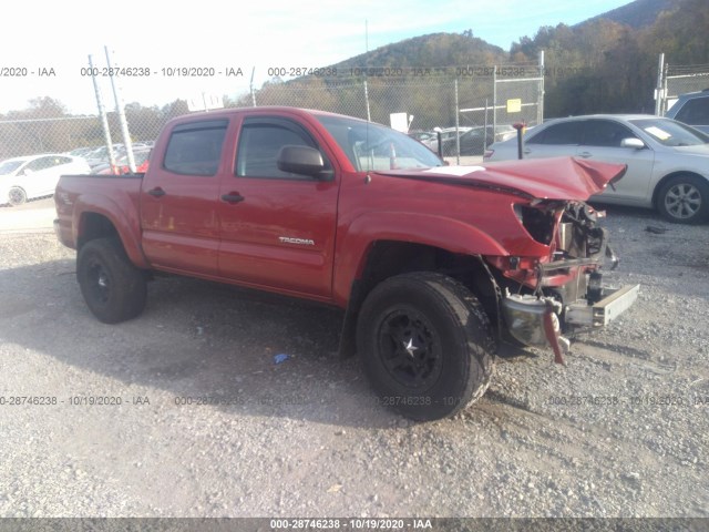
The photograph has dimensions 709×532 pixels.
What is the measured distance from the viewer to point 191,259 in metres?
4.64

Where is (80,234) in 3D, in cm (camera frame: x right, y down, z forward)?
(-273, -31, 562)

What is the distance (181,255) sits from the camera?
15.4ft

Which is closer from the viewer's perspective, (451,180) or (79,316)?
(451,180)

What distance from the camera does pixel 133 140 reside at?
15930 mm

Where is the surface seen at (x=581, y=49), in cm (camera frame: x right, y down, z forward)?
(1654, -1582, 4119)

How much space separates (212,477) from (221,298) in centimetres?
313

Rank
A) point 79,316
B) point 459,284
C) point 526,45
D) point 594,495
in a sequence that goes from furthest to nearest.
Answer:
1. point 526,45
2. point 79,316
3. point 459,284
4. point 594,495

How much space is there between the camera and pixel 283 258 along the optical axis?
156 inches

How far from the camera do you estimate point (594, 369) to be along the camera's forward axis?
3.90 meters

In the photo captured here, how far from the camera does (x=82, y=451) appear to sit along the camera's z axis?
11.0 feet

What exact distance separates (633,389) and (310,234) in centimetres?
231

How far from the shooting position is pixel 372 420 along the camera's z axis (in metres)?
3.48

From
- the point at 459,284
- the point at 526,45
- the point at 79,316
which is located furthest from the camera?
the point at 526,45

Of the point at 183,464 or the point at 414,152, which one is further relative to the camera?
the point at 414,152

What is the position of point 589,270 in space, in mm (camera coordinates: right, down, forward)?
(1497, 32, 3586)

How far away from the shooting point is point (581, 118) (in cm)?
881

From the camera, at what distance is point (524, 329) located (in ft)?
10.1

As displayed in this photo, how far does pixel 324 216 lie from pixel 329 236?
0.14 meters

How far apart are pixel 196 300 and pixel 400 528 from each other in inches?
157

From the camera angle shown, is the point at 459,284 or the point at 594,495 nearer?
the point at 594,495

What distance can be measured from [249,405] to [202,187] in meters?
1.76

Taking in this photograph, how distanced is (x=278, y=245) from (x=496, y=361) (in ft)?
5.90
